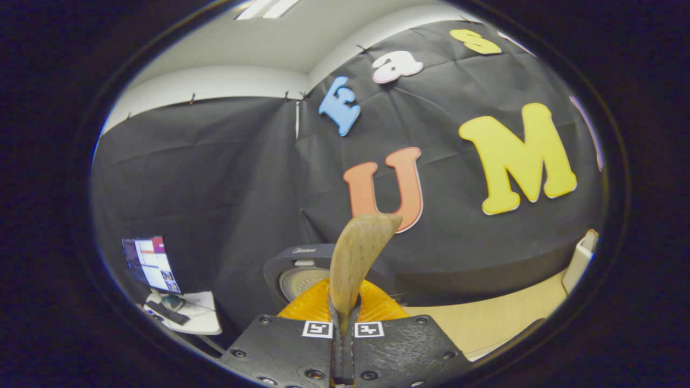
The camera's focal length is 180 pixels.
| viewer distance to point (357, 166) (centimeters) | 70.2 |
| lens-to-point (363, 131) distance (centimeters) | 67.1 |
| real distance point (429, 107) to point (419, 163) (centimeters) | 23.7 |
| Distance (point (290, 226), point (357, 166)) (centimeters) | 48.3 |
